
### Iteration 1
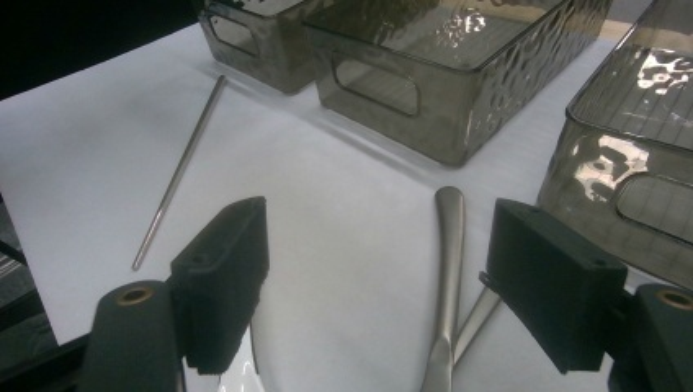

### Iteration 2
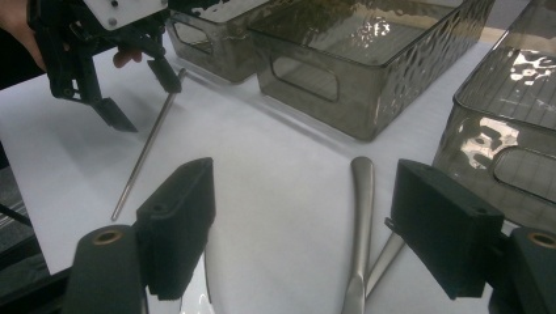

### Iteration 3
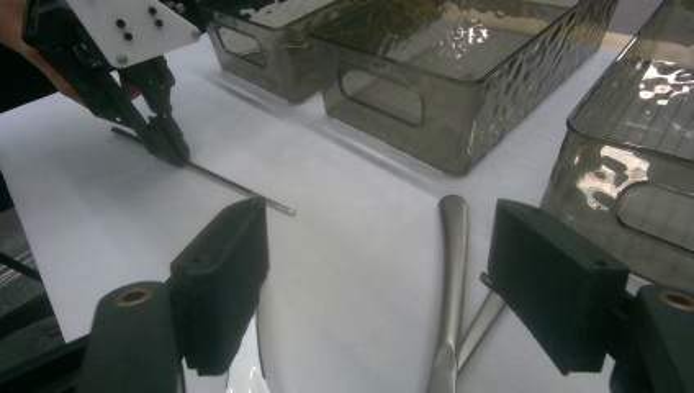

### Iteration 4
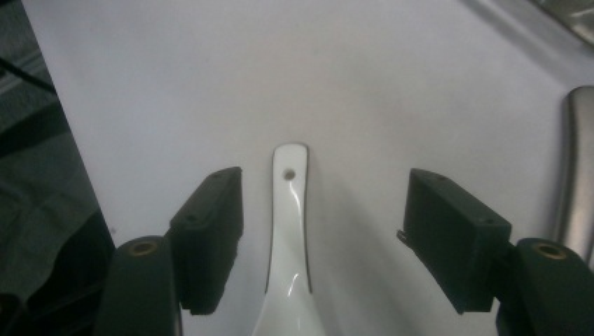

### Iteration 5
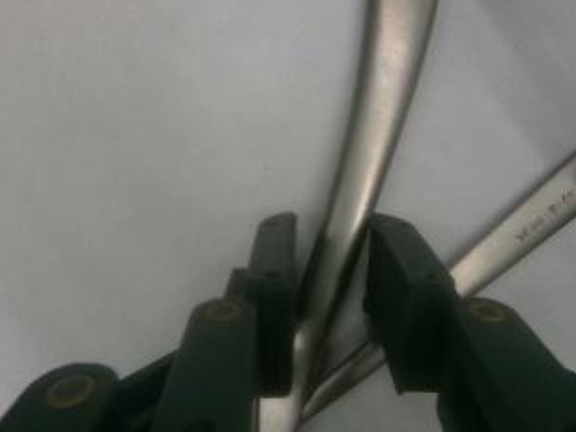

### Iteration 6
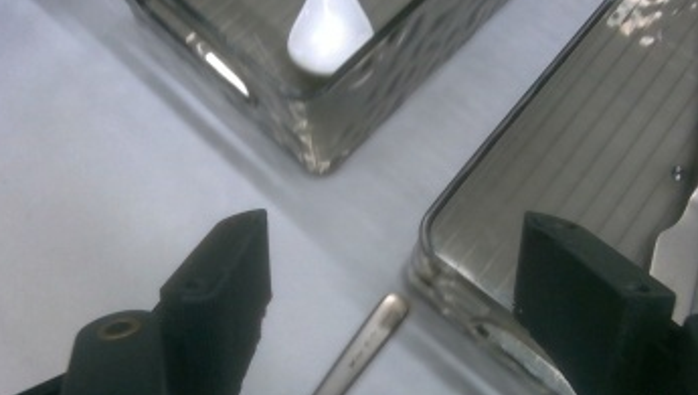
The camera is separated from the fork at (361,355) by 7.5 inches.
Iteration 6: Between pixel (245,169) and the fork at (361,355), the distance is 4.1 inches.
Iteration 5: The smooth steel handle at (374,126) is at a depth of 3.7 inches.
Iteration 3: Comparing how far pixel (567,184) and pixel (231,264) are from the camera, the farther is pixel (567,184).
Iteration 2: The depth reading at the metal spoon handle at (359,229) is 7.9 inches.
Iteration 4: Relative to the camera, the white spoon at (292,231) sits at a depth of 5.6 inches.
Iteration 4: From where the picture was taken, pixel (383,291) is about 5.1 inches away.
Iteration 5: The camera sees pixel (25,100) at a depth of 4.5 inches.
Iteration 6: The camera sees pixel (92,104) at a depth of 9.1 inches.
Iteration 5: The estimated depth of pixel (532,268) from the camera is 4.3 inches.
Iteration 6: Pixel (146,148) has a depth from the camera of 8.8 inches.
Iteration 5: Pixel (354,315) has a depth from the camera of 4.0 inches.
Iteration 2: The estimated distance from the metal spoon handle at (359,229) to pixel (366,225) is 0.2 inches.
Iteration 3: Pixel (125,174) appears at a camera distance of 12.3 inches.
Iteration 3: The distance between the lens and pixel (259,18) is 17.6 inches.
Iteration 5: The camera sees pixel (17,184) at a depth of 4.5 inches.
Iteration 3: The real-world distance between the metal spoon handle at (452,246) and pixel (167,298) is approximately 7.1 inches.
